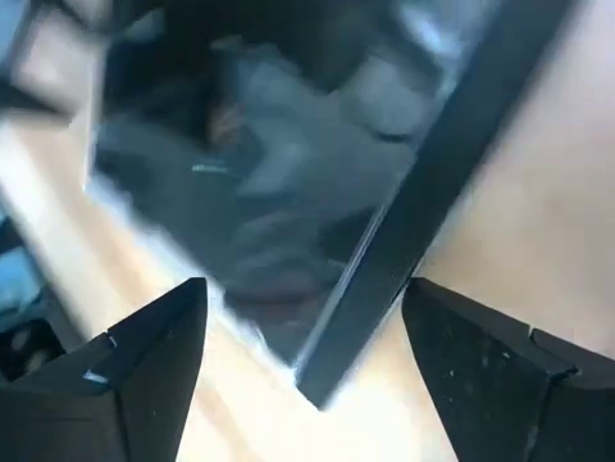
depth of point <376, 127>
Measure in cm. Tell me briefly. Point <376, 127> has a depth from the camera of 11.6 cm.
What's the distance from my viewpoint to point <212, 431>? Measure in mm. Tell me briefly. Seen from the camera, point <212, 431> lies at a depth of 198 mm.
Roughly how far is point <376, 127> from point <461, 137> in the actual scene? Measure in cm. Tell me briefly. Point <376, 127> and point <461, 137> sit about 2.3 cm from each other.
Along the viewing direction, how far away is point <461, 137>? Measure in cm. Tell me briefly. The camera is separated from point <461, 137> by 10.4 cm.
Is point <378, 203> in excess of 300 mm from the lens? nope
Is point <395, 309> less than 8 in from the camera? yep
